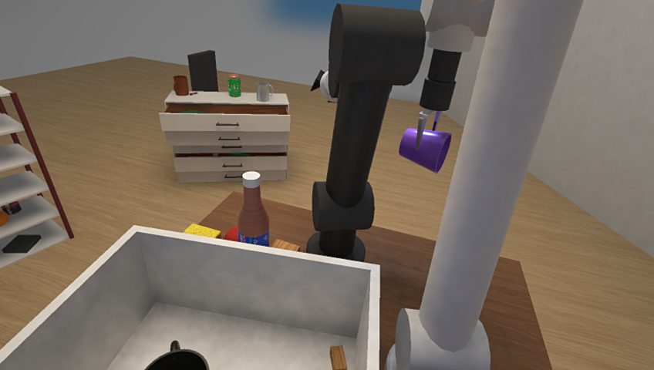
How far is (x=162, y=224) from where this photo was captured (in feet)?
6.252

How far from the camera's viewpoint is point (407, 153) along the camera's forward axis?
0.653 metres

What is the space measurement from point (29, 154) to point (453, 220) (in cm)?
194.1

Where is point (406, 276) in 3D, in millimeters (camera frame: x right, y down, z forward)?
(175, 200, 718)

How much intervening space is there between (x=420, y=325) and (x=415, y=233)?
163.8 centimetres

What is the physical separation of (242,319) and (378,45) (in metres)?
0.503

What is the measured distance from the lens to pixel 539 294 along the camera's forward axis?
1.682 metres

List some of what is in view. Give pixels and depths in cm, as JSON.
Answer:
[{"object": "cup", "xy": [426, 148], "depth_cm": 62.5}]

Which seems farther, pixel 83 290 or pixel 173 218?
pixel 173 218

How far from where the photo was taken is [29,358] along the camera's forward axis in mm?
367

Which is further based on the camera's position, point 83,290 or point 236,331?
point 236,331

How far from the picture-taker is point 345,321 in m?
0.558

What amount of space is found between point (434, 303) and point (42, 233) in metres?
2.122

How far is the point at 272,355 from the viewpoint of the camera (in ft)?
1.763

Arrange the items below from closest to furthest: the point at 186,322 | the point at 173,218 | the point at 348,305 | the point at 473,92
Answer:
the point at 473,92 → the point at 348,305 → the point at 186,322 → the point at 173,218

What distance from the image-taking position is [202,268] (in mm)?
543

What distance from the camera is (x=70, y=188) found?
7.019 feet

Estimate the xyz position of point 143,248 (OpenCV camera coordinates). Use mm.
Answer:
(-302, 105, 539)
